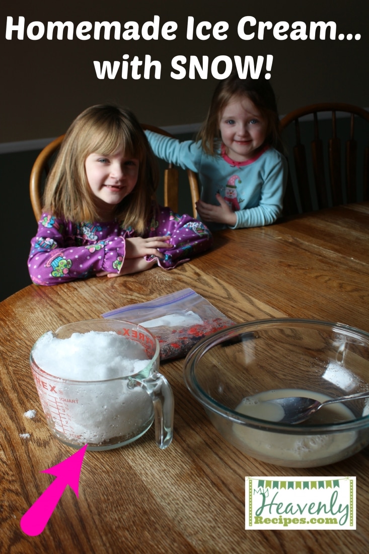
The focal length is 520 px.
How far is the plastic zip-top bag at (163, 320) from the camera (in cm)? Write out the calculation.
Edge pixels: (102, 315), (234, 323)
True size ≈ 21.8 cm
Apparent size = √((234 − 102)² + (323 − 315)²) = 132 px
Distance from the camera = focal length × true size ÷ apparent size = 520 × 21.8 ÷ 132 = 85.9 cm
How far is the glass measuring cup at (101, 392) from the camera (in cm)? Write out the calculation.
Edge pixels: (35, 384), (170, 385)
True size ≈ 14.4 cm
Apparent size = √((170 − 35)² + (385 − 384)²) = 135 px
Distance from the camera = focal length × true size ÷ apparent size = 520 × 14.4 ÷ 135 = 55.5 cm
